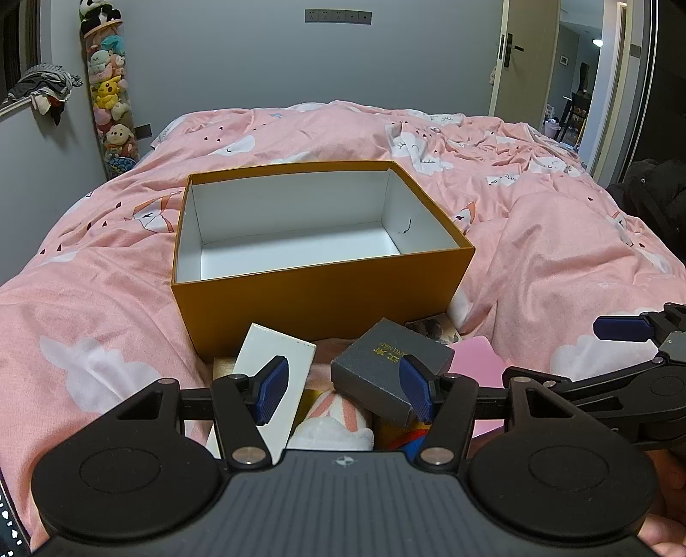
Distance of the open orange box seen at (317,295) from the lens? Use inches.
About 11.2 inches.

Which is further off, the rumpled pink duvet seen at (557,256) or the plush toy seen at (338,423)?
Looks like the rumpled pink duvet.

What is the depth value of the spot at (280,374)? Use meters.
That's 0.117 meters.

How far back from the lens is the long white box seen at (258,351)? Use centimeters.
Approximately 24.1 centimeters.

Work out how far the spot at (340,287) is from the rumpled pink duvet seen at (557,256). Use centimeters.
It's about 25.7 centimeters.

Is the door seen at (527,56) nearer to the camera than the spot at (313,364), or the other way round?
The spot at (313,364) is closer.

